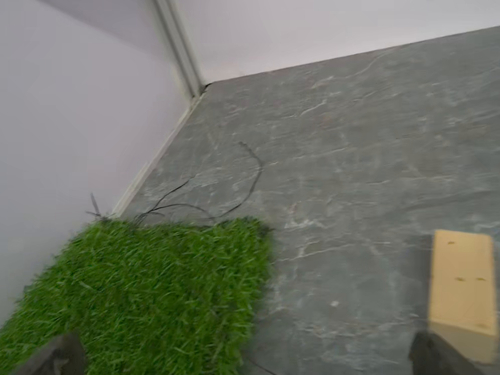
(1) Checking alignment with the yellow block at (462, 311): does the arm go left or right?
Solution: Hmm, right.
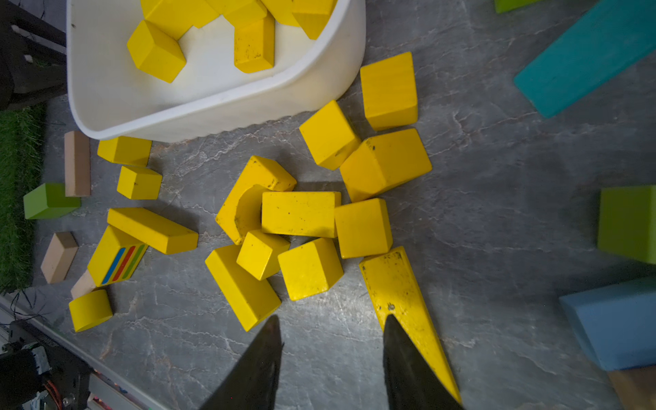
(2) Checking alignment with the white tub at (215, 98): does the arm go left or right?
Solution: Hmm, left.
